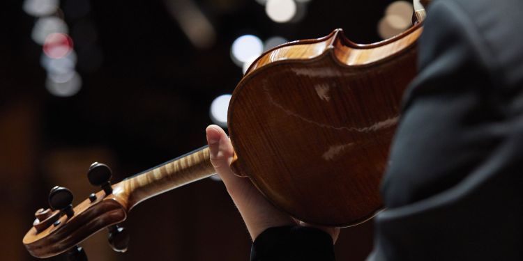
larger camera distance the tuning peg @ <100, 176> or the point at <493, 24>	The tuning peg @ <100, 176>.
closer one (the point at <281, 199>, the point at <440, 70>)	The point at <440, 70>.
the point at <96, 174> z-depth	0.848 m.
Euclidean the tuning peg @ <100, 176>–the point at <493, 24>	0.484 m.
estimated 3D distance, the point at <281, 199> to the point at <96, 174>	0.211 m.
